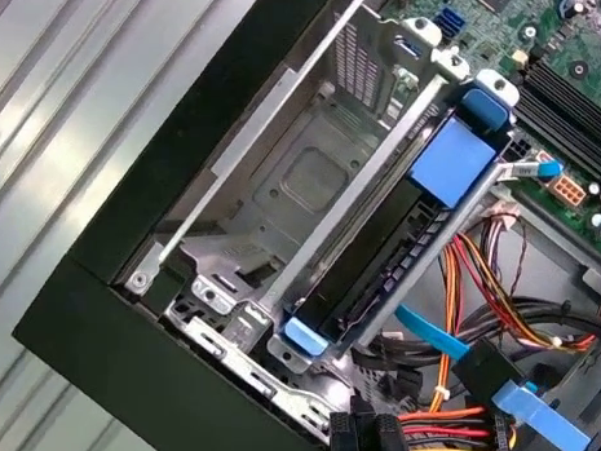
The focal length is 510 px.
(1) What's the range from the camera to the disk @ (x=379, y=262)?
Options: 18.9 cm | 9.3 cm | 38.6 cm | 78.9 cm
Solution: 18.9 cm
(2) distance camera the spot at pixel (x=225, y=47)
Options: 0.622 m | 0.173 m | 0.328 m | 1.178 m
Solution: 0.173 m
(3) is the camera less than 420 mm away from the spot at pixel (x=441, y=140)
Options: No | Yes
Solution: Yes
